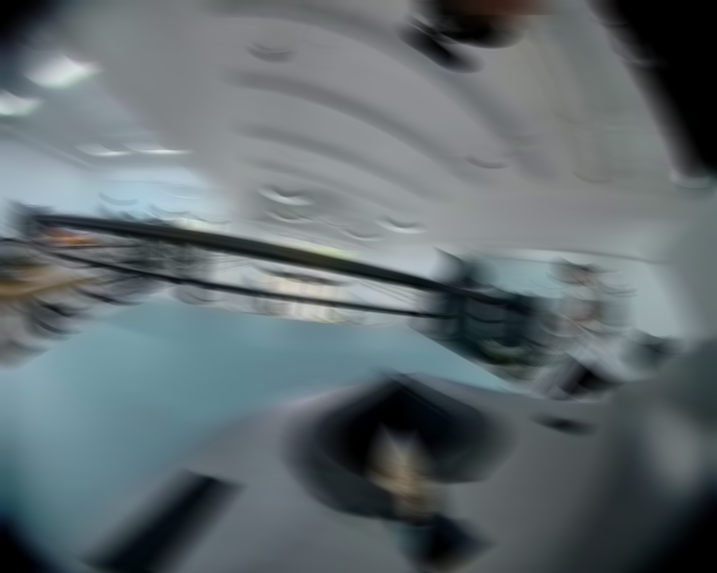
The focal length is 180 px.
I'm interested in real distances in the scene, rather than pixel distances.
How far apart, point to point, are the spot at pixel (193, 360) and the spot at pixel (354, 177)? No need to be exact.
approx. 19 ft
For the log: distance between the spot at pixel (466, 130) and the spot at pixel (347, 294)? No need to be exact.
approx. 21 ft
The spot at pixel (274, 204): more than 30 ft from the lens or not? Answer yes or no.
no
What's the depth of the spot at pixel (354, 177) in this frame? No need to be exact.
approx. 16 ft
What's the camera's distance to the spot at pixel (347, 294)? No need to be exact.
approx. 25 ft
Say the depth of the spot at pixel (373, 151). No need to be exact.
approx. 12 ft
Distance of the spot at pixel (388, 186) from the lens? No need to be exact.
approx. 17 ft
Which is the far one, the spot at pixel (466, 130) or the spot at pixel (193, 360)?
the spot at pixel (466, 130)
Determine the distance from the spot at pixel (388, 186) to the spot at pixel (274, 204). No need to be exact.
approx. 14 ft
